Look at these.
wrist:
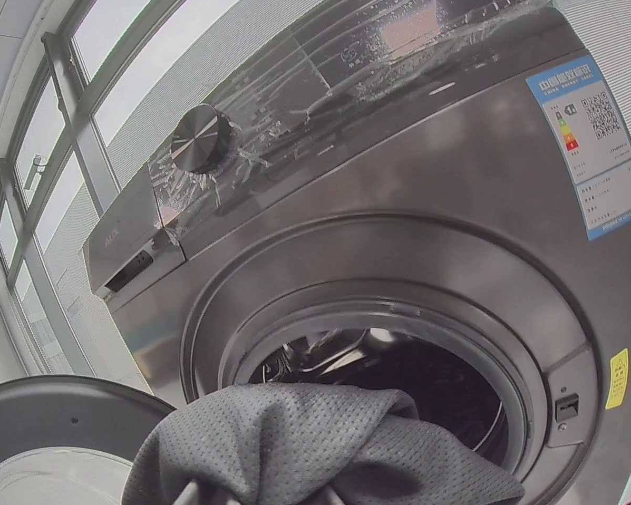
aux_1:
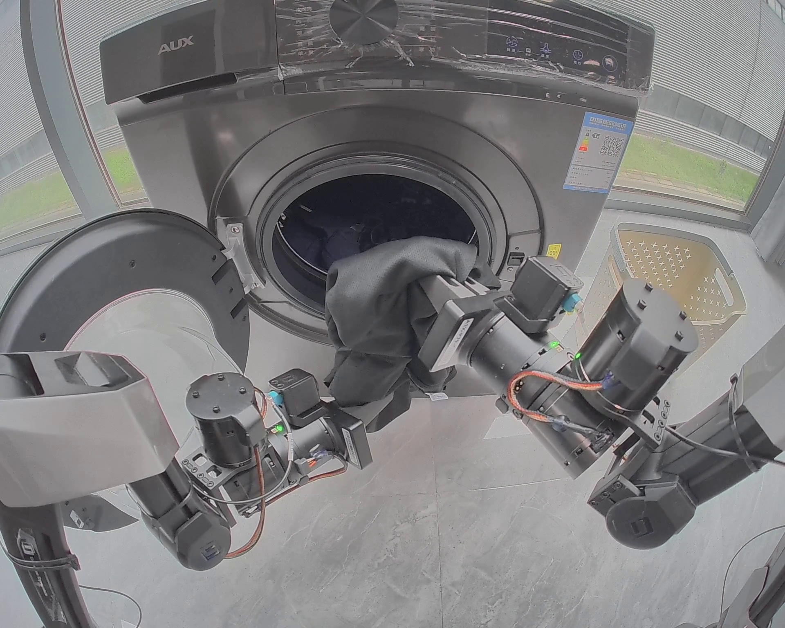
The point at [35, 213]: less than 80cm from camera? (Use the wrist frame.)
No
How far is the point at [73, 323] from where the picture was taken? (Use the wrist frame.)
~171cm
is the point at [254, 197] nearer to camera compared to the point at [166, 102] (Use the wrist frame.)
Yes
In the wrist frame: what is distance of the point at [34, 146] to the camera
~144cm
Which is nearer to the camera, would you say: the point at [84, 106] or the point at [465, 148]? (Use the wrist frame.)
The point at [465, 148]
